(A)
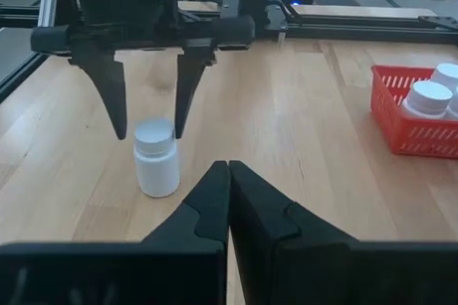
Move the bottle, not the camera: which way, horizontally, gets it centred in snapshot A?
Right
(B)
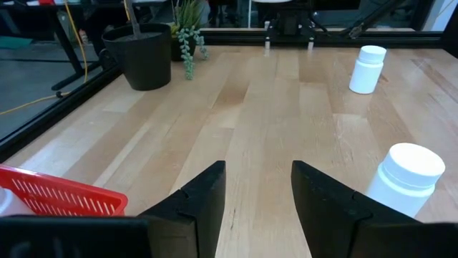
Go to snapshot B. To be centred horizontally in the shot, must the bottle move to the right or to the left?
Left
